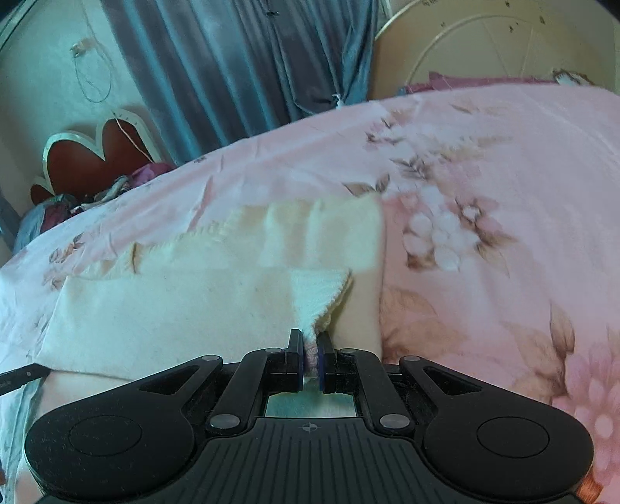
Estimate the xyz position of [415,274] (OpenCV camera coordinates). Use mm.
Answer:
(72, 4, 188)

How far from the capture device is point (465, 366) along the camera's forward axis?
133mm

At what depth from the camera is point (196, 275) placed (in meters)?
0.24

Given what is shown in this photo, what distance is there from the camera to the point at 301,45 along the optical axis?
1074 mm

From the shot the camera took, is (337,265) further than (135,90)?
No

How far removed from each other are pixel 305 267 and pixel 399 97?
0.35 meters

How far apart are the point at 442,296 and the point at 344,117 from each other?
12.58 inches

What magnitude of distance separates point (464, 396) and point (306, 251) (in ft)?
0.56

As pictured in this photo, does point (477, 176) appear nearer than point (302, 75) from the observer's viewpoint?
Yes

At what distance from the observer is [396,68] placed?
3.738ft

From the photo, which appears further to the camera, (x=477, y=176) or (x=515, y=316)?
(x=477, y=176)

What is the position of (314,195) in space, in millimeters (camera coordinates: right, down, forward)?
(5, -71, 276)

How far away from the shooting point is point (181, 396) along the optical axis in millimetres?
63

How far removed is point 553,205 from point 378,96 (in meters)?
1.35

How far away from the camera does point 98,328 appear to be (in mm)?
232

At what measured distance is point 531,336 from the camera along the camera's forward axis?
0.13 meters

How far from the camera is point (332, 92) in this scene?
125.9 cm
